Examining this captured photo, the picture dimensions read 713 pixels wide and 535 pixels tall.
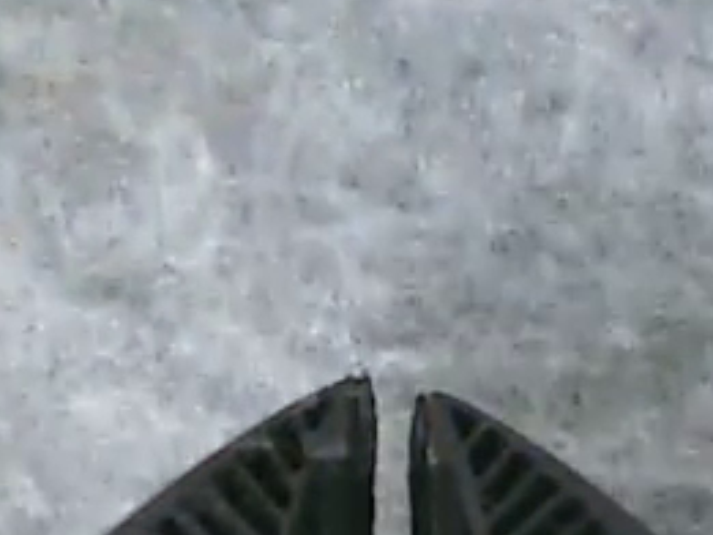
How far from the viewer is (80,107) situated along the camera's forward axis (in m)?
0.147

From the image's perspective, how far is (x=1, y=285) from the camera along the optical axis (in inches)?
5.74

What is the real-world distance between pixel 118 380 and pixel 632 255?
0.196ft

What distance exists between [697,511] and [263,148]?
0.209 ft

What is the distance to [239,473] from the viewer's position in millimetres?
116

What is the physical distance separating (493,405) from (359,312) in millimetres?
18

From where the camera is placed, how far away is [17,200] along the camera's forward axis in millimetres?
146

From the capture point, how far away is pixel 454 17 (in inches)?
5.60

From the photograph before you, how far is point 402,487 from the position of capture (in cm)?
13.9

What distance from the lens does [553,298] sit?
0.137 meters

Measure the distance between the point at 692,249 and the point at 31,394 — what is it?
76 millimetres

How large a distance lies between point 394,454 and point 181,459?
24 millimetres

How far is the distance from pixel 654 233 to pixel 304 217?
0.131 ft

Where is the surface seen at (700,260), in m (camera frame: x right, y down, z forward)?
(0.039, -0.001, 0.135)

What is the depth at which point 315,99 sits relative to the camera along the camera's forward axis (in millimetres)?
143

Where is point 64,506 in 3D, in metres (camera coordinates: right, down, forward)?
(-0.032, 0.026, 0.143)

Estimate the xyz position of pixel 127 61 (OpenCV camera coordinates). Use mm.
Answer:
(-27, -24, 146)

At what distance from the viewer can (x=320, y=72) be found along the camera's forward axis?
14.4 centimetres
